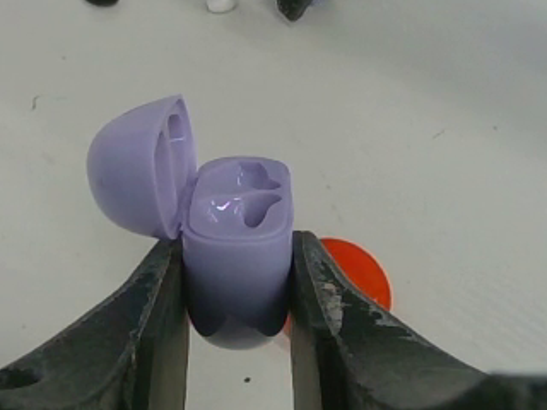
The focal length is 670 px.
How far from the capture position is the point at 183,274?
122mm

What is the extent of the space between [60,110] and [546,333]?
25.0 cm

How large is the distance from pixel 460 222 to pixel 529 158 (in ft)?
0.21

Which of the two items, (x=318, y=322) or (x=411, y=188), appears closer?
(x=318, y=322)

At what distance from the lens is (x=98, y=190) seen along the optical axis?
0.12 meters

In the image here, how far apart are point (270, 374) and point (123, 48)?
0.632ft

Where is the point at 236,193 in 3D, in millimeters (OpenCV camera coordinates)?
(-7, -2, 129)

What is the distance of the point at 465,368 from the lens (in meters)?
0.08

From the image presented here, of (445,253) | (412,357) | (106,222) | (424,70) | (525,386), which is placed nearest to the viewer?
(525,386)

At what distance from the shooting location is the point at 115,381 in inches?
2.91

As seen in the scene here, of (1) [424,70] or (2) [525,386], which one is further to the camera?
(1) [424,70]

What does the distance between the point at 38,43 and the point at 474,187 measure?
241 mm

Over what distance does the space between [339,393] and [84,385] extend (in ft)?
0.09

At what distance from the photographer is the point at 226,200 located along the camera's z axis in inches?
4.97

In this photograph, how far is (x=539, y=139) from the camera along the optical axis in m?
0.37

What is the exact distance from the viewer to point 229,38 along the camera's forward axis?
0.37 metres

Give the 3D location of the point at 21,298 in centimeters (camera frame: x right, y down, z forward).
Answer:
(-10.3, 3.8, 27.0)

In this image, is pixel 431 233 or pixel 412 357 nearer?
pixel 412 357

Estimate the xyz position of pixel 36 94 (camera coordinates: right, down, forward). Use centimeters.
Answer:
(-12.0, -5.6, 33.0)

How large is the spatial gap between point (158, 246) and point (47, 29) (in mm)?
266

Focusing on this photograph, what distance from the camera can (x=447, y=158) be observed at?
1.144 feet

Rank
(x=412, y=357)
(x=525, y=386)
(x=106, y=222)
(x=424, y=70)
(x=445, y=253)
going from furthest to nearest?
(x=424, y=70)
(x=445, y=253)
(x=106, y=222)
(x=412, y=357)
(x=525, y=386)

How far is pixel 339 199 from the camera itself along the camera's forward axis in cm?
32.3
